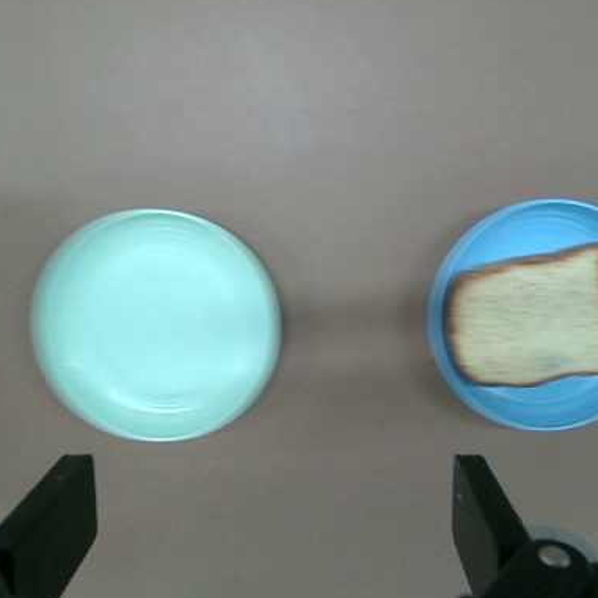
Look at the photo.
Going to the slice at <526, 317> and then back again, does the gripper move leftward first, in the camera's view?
No
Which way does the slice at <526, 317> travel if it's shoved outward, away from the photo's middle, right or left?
Right
